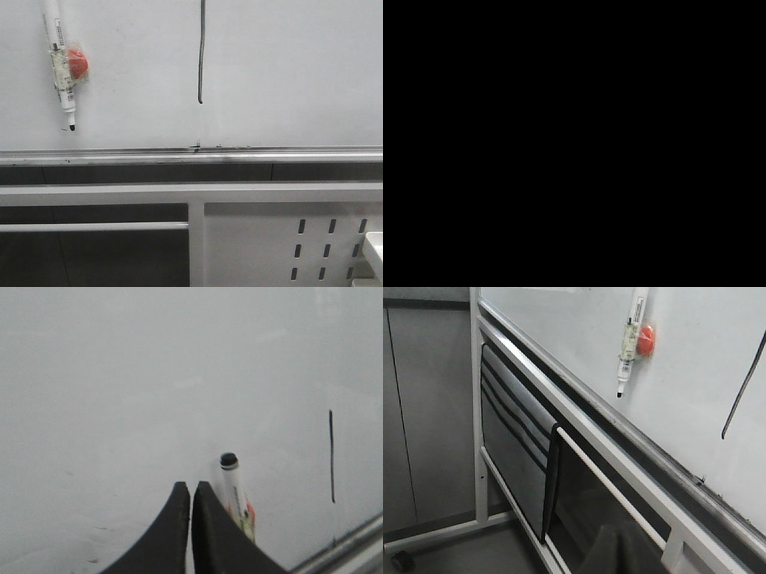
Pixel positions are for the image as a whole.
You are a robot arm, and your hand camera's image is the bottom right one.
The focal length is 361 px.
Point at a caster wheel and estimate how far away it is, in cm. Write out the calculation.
Position in the image: (402, 562)
Endpoints: (397, 553), (407, 572)
Span in the image = √((407 - 397)² + (572 - 553)²) = 21 px
Actual span ≈ 6.9 cm
Distance from the camera = focal length × actual span / span in the image = 361 × 6.9 / 21 = 118.6 cm
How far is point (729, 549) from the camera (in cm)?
35.2
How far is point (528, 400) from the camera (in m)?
0.689
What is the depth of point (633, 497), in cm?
46.5
